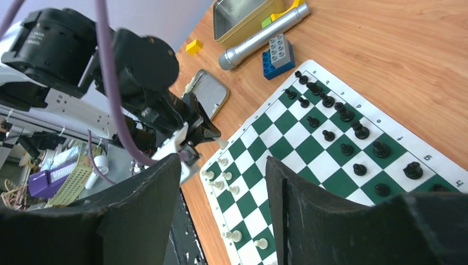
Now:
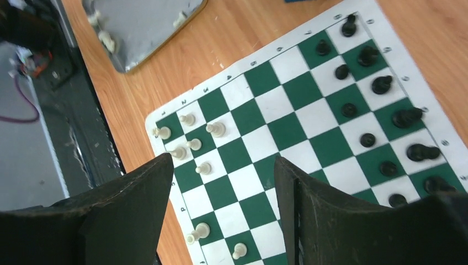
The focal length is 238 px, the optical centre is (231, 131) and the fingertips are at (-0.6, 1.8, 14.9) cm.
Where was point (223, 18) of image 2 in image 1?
[238, 100]
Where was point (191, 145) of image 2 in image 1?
[225, 176]
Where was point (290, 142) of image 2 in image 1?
[283, 155]
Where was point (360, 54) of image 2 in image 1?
[313, 89]
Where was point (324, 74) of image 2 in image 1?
[296, 108]
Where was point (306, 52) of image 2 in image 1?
[283, 100]
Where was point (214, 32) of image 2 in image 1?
[234, 108]
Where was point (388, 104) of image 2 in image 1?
[336, 111]
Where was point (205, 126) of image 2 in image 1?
[233, 163]
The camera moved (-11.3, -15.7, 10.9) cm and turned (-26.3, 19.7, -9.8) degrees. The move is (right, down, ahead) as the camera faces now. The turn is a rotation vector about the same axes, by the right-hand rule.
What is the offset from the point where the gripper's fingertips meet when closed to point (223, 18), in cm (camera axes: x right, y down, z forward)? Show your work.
Same point in image 1: (238, 100)
Lens distortion: small
Without the rotation = (238, 100) rotated by (26.3, -19.7, 9.8) degrees = (163, -40)
Parallax in x = 163 − 223 = -60 px
Pixels from centre = 163 − 231 = -68 px
Depth = (focal length × move right − pixels from centre × move ahead) / parallax = (238 × (-11.3) − (-68) × 10.9) / (-60) = (-2689.4 − (-741.2)) / (-60) = -1948.2 / (-60) = 32.5 cm
Right of the camera = (x − centre x) × depth / focal length = (223 − 231) × 32.5 / 238 = -1.1 cm
Down from the camera = (y − centre y) × depth / focal length = (18 − 131) × 32.5 / 238 = -15.4 cm
From the fingertips = (right, down, depth) − fingertips = (-1.1, -15.4, 32.5) − (-0.6, 1.8, 14.9) = (-0.5, -17.2, 17.6) cm
Between the fingers? no
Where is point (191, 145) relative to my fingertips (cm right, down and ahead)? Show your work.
Same point in image 1: (225, 176)
Lens distortion: small
Without the rotation = (225, 176) rotated by (26.3, -19.7, 9.8) degrees = (138, 53)
Parallax in y = 53 − 145 = -92 px
Pixels from centre = 53 − 131 = -78 px
Depth = (focal length × move down − pixels from centre × move ahead) / parallax = (238 × (-15.7) − (-78) × 10.9) / (-92) = (-3736.6 − (-850.2)) / (-92) = -2886.4 / (-92) = 31.4 cm
Right of the camera = (x − centre x) × depth / focal length = (191 − 231) × 31.4 / 238 = -5.3 cm
Down from the camera = (y − centre y) × depth / focal length = (145 − 131) × 31.4 / 238 = 1.8 cm
From the fingertips = (right, down, depth) − fingertips = (-5.3, 1.8, 31.4) − (-0.6, 1.8, 14.9) = (-4.7, 0.0, 16.5) cm
Between the fingers? no
